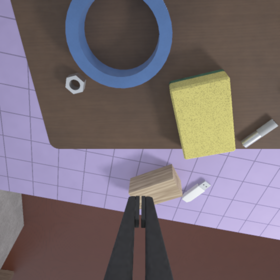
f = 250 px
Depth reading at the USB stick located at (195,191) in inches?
14.1 inches
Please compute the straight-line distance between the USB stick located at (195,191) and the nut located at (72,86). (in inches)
8.5 inches
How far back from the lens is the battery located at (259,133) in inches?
11.8 inches
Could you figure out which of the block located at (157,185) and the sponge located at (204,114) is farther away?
The block
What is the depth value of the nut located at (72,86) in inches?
11.2 inches
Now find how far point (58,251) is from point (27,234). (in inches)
9.9 inches
